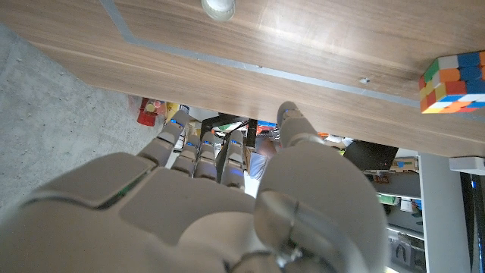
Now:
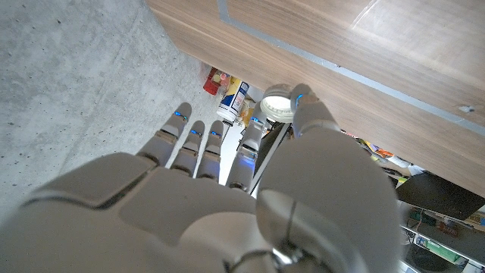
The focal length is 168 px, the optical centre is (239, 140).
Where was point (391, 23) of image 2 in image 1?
[289, 17]
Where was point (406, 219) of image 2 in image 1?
hidden
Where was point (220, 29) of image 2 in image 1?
[130, 53]
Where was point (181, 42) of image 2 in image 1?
[90, 76]
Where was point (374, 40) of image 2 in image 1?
[281, 36]
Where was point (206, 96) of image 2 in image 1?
[144, 130]
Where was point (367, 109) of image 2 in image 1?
[296, 101]
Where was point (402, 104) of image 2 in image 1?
[321, 88]
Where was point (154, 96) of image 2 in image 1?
[69, 147]
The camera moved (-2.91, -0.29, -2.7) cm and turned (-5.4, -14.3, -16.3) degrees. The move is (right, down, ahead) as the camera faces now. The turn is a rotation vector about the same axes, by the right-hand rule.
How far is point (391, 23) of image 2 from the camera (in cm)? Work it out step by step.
Same point in image 1: (289, 17)
Lens distortion: small, but non-square pixels can throw off triangulation
Depth by eye ≈ 19.7 cm
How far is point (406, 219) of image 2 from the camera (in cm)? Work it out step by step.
Same point in image 1: hidden, so can't triangulate
Depth by eye ≈ 193.6 cm
